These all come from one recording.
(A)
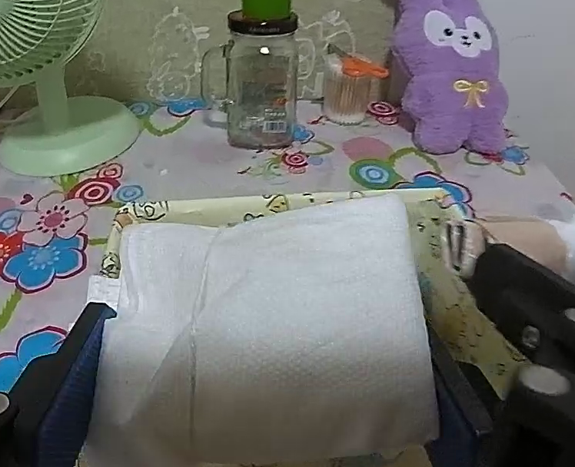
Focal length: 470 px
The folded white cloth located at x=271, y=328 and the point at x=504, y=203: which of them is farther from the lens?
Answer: point at x=504, y=203
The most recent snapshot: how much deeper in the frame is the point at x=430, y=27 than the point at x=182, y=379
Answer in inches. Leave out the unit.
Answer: 15.8
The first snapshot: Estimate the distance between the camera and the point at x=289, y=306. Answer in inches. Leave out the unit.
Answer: 3.8
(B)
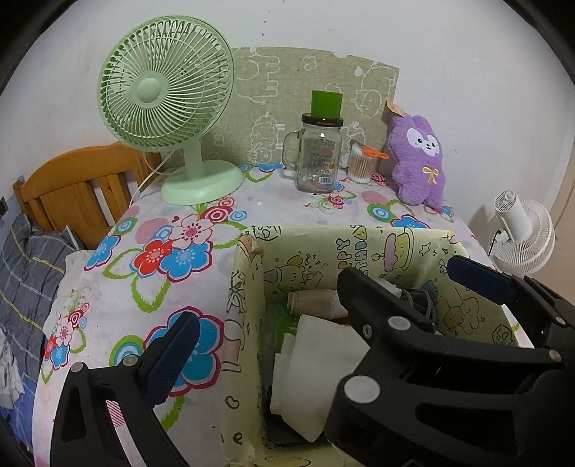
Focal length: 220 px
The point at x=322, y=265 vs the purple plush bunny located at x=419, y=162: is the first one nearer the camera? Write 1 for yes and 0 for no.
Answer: 1
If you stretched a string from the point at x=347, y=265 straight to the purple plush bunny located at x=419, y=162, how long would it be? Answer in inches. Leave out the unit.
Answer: 13.3
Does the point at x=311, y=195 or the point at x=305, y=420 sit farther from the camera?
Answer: point at x=311, y=195
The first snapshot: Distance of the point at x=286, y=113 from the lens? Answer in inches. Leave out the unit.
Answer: 18.8
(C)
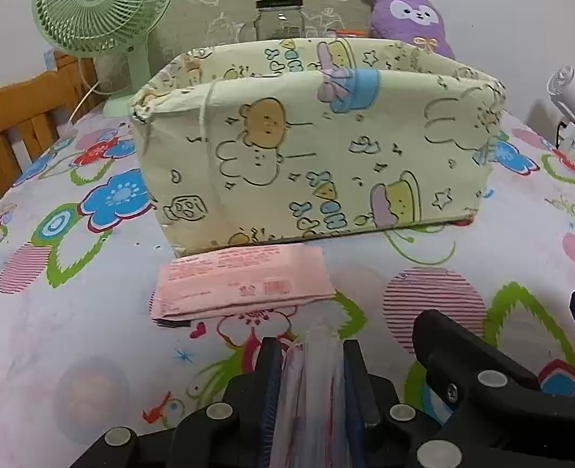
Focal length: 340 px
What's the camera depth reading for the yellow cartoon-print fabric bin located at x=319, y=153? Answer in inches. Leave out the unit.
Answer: 6.1
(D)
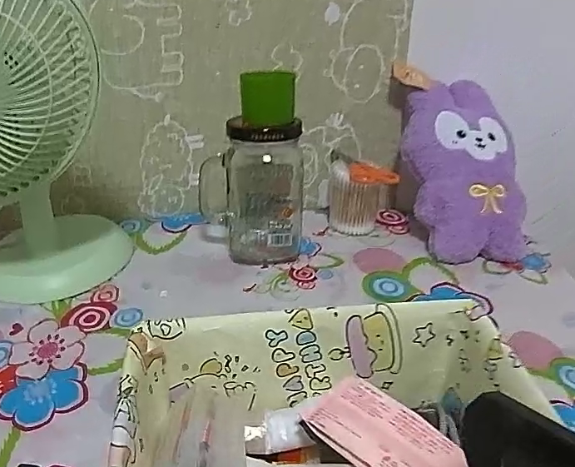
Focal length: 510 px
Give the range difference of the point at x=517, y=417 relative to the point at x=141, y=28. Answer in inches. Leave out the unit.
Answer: -17.5
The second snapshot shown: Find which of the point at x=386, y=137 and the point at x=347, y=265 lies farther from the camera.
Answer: point at x=386, y=137
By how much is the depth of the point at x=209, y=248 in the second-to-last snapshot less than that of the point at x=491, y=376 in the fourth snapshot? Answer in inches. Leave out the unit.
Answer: 2.3
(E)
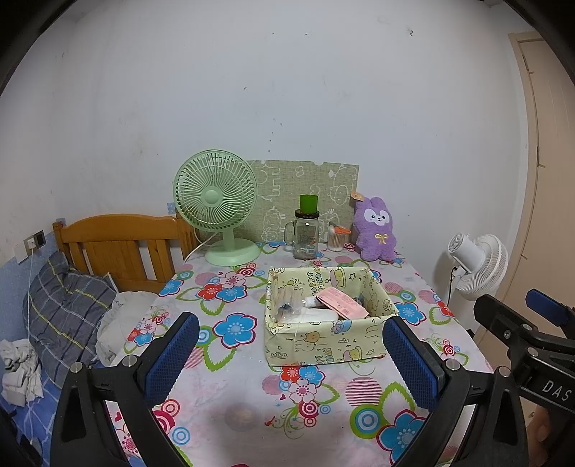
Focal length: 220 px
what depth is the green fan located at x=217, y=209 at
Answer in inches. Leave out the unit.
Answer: 19.9
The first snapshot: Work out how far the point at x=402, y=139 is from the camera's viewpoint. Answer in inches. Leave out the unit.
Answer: 21.1
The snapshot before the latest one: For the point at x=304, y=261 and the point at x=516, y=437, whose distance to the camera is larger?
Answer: point at x=304, y=261
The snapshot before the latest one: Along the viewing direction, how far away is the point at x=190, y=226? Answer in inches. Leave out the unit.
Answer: 23.5
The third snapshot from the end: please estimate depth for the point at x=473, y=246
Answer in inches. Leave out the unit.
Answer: 7.3
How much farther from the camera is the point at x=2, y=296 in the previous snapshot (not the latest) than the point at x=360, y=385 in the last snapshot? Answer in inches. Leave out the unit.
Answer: 6.8
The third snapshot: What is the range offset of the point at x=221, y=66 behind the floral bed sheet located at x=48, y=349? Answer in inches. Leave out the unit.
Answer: 4.1
